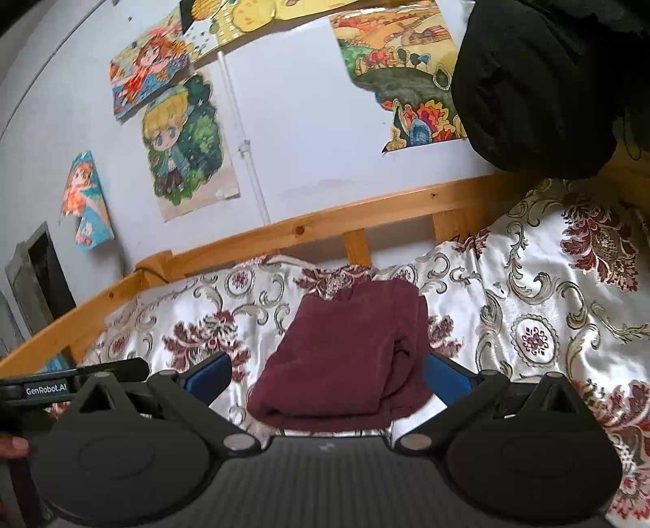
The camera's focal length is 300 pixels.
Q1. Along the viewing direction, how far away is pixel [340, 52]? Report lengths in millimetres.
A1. 527 millimetres

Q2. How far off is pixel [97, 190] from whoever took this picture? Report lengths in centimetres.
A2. 68.1 centimetres

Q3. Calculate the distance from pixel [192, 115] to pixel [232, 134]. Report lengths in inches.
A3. 5.5 inches

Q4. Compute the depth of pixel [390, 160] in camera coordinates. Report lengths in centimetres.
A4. 61.1 centimetres

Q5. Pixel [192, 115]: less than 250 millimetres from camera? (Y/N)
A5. N

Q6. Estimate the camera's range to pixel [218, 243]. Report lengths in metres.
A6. 0.675 metres

